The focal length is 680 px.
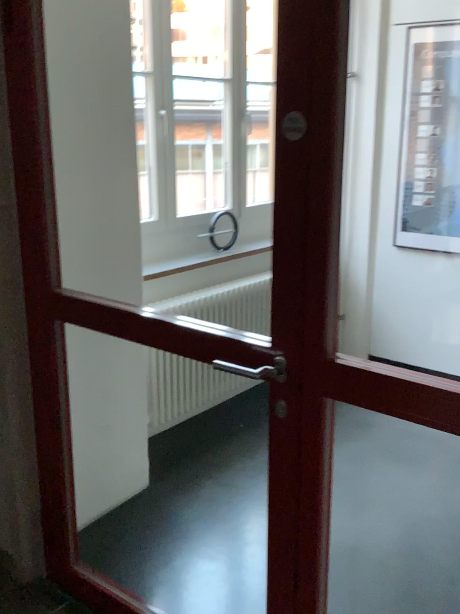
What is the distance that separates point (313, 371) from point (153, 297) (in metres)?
1.91

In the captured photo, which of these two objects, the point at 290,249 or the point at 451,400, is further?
the point at 290,249

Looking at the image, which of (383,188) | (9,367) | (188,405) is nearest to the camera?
(9,367)

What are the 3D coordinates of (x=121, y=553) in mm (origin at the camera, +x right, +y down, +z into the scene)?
(-416, 947, 2653)

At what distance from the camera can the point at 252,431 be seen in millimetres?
3681

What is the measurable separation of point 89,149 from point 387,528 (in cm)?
189

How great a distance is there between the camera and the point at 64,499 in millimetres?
2338

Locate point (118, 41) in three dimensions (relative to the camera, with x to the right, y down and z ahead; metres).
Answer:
(-0.41, -0.99, 2.54)

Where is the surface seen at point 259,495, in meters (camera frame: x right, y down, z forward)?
(0.13, 0.83, 3.02)

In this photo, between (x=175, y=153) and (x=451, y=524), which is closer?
(x=451, y=524)

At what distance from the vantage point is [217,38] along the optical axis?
3833 millimetres

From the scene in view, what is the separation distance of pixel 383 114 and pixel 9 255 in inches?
107

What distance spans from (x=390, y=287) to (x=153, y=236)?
167cm

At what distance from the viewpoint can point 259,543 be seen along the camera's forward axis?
2682mm

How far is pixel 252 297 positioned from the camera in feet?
12.4

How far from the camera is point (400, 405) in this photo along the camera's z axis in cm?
145

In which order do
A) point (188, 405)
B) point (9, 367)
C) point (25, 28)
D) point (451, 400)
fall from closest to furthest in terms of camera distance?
point (451, 400), point (25, 28), point (9, 367), point (188, 405)

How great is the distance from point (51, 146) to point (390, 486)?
2041 millimetres

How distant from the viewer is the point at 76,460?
2741mm

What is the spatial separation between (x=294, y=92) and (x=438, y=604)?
1822mm

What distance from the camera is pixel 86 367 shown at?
270cm

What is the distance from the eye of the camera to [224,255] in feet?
13.1
